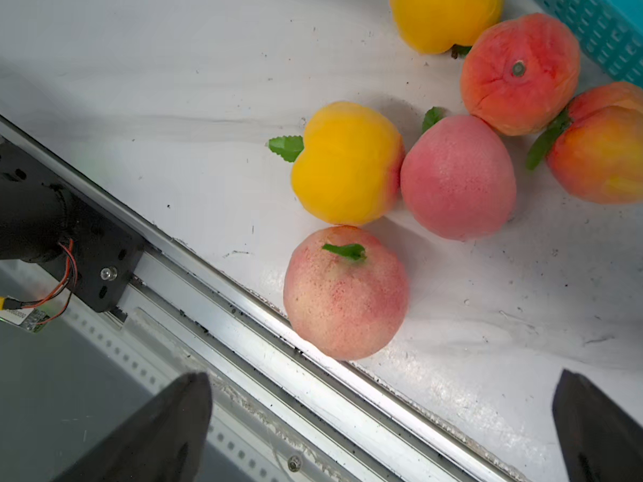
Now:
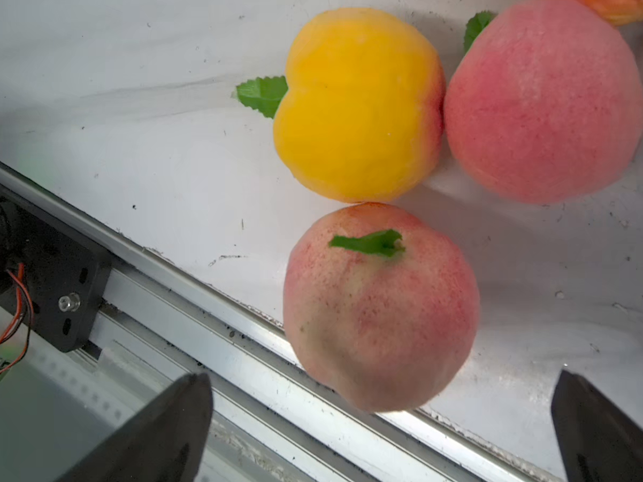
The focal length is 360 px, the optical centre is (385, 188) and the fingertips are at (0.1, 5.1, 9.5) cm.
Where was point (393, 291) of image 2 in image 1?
[355, 280]
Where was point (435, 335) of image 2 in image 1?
[377, 309]
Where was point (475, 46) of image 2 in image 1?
[420, 141]
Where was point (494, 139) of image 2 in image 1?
[425, 197]
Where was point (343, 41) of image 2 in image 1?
[342, 126]
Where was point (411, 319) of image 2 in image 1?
[363, 297]
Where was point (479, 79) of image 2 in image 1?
[419, 162]
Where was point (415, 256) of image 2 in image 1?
[371, 262]
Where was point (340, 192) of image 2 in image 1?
[329, 217]
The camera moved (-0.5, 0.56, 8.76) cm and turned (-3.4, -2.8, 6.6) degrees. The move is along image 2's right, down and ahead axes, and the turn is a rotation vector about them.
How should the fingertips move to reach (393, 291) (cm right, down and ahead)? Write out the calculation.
In image 1: (355, 280)
Lens distortion: small
Corrected for the turn = (355, 280) rotated by (3.4, 2.8, -6.6) degrees = (382, 259)
Disparity in y = 259 - 291 = -32 px
Pixels from centre = 259 - 188 = 71 px
Depth = (focal length * move down - pixels from centre * move ahead) / disparity = (360 * 0.56 - 71 * 8.76) / (-32) = (201.6 - 621.96) / (-32) = -420.36 / (-32) = 13.1 cm
Right of the camera ~ 0.3 cm
Down from the camera ~ 3.5 cm
From the fingertips = (right, down, depth) - fingertips = (0.3, 3.5, 13.1) - (0.1, 5.1, 9.5) = (0.2, -1.6, 3.6) cm
Would closing now pinch that exact spot? no
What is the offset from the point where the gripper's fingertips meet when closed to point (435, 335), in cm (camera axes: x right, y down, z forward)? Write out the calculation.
In image 1: (377, 309)
Lens distortion: small, but non-square pixels can throw off triangulation
Depth by eye ~ 12.4 cm
Right of the camera ~ 1.7 cm
Down from the camera ~ 4.7 cm
From the fingertips = (right, down, depth) - fingertips = (1.7, 4.7, 12.4) - (0.1, 5.1, 9.5) = (1.6, -0.4, 2.9) cm
Would closing now pinch that exact spot? no
